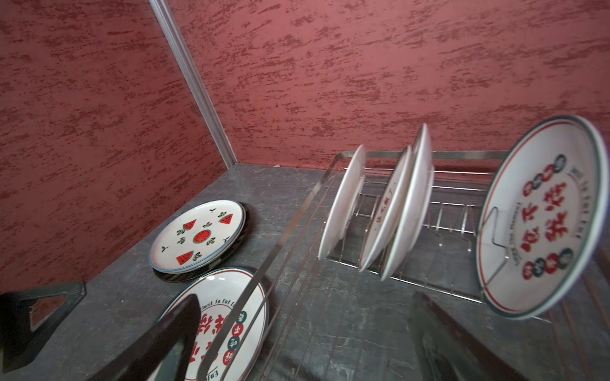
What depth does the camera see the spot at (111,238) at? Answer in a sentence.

Seen from the camera, the spot at (111,238) lies at a depth of 57.8 centimeters.

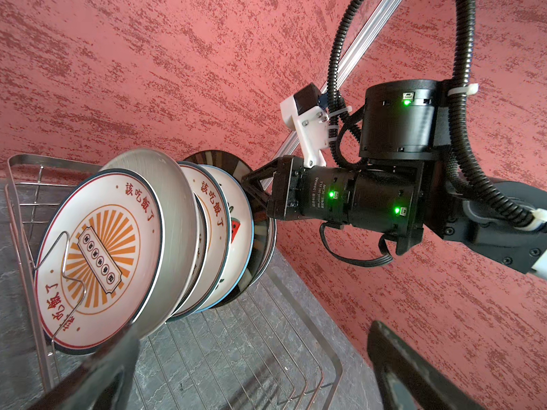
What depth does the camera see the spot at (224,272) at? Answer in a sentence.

Seen from the camera, the spot at (224,272) lies at a depth of 27.9 centimeters.

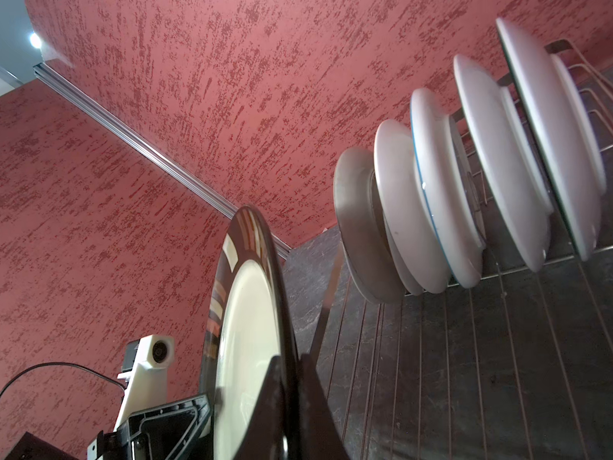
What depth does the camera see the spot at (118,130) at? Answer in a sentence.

Seen from the camera, the spot at (118,130) lies at a depth of 77.3 centimeters.

